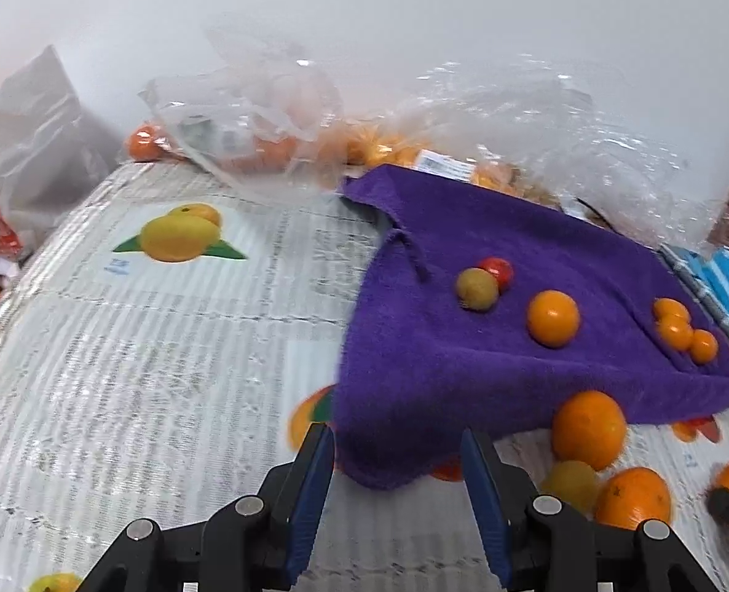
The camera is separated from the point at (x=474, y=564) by 11.0 centimeters.
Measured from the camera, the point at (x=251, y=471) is 12.6 centimeters away.
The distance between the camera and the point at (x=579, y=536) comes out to 5.6 centimeters.
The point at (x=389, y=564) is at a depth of 10.8 centimeters.
